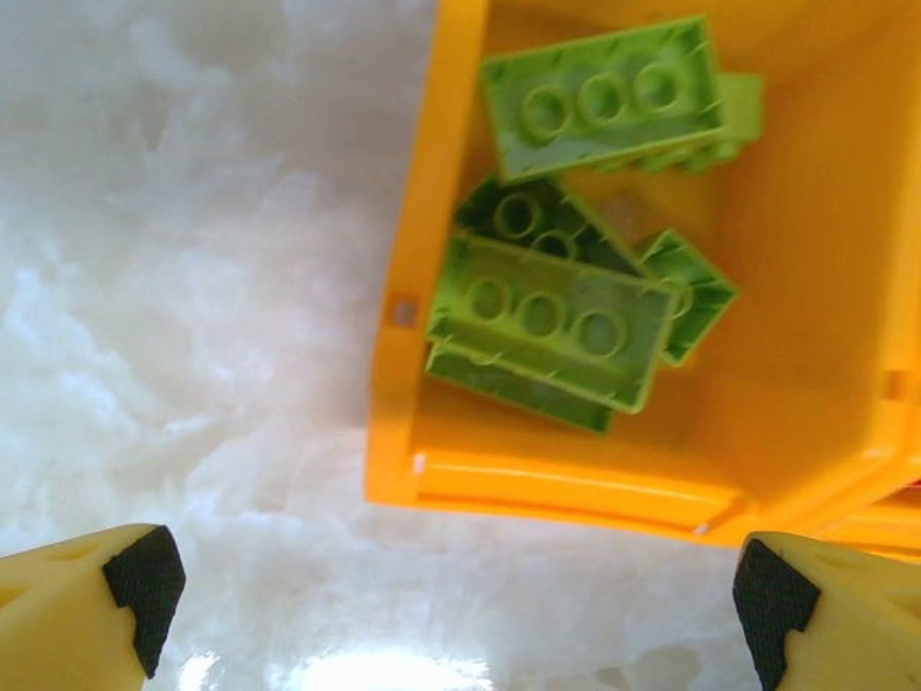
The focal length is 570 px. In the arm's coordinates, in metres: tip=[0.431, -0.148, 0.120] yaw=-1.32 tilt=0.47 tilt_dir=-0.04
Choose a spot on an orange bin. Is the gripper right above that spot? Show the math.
Orange bin: pixel (412, 375)
Spot straight below the gripper: (423, 476)
Offset right in the picture ≈ -0.006 m
Offset up in the picture ≈ 0.029 m
Picture right, in the arm's axes = (cos(yaw), sin(yaw)) = (cos(-1.32), sin(-1.32)) = (0.248, -0.969)
Picture up, in the arm's axes = (-sin(yaw), cos(yaw)) = (0.969, 0.248)
Move = offset right * picture right + offset up * picture up = -0.006 * (0.248, -0.969) + 0.029 * (0.969, 0.248) = (0.027, 0.013) m
Goal = tip + move = (0.431, -0.148) + (0.027, 0.013) = (0.458, -0.135) m
Length of the move = sqrt(0.027^2 + 0.013^2) = 0.030 m
Lined up (within 0.02 m)? 0.030 >= 0.02, so no
